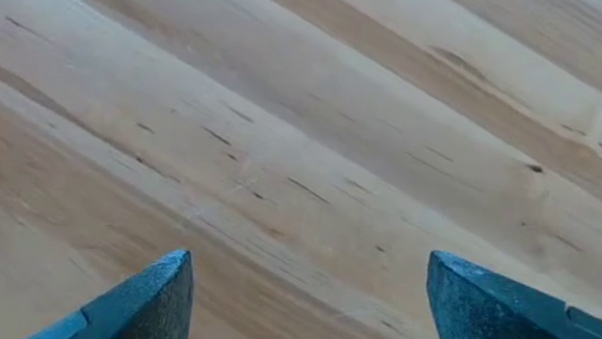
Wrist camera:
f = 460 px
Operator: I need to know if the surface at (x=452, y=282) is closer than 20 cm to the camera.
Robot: Yes
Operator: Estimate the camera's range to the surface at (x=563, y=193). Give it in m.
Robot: 0.214 m or so.
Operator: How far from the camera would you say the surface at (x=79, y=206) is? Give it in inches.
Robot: Roughly 7.2 in.
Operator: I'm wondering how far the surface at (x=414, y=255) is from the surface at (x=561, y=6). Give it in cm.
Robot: Around 13.7 cm.
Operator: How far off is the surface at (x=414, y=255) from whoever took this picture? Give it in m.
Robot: It's 0.201 m away.
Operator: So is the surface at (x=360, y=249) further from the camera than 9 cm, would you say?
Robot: Yes
